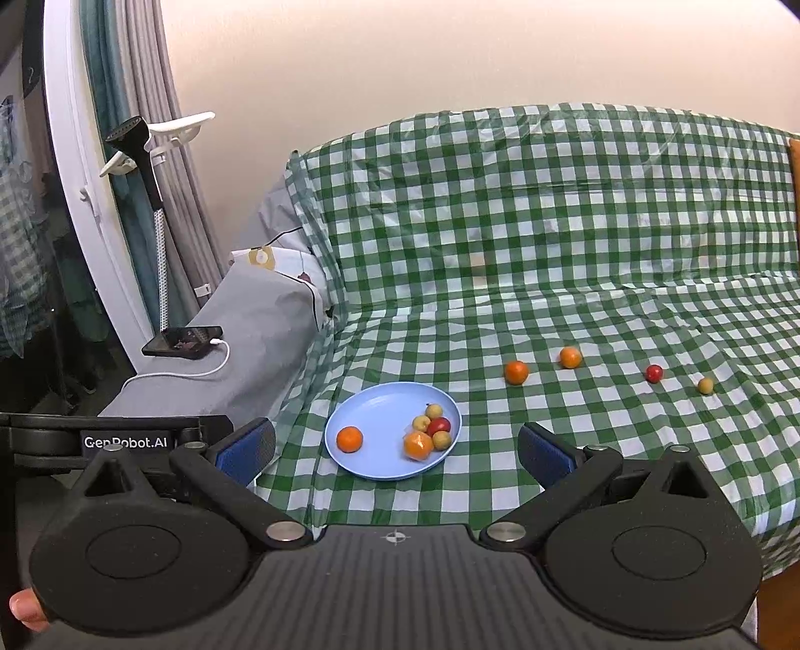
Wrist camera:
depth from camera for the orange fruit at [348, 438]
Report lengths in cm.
50.4 cm
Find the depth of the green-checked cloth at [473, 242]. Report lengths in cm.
81.4 cm
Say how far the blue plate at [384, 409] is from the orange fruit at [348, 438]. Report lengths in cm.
9.1 cm
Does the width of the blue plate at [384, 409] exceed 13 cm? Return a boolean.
True
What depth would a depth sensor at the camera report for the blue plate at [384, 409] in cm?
57.5 cm
